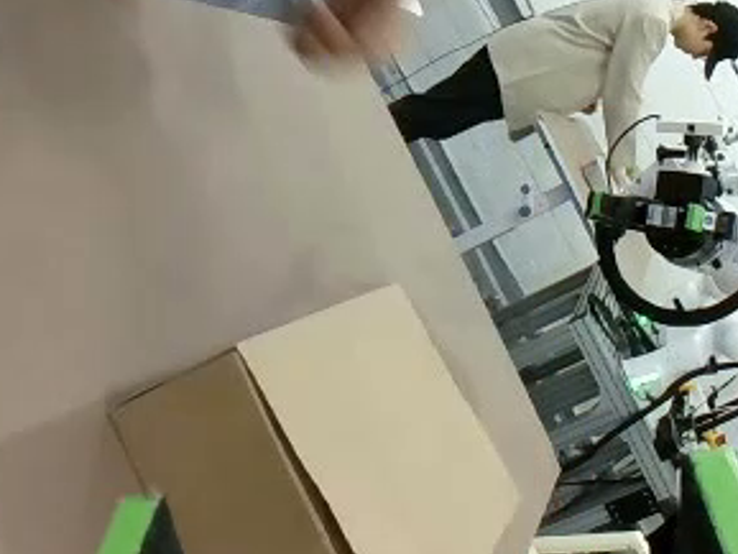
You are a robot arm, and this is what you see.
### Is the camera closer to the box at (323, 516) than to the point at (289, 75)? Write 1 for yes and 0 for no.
1

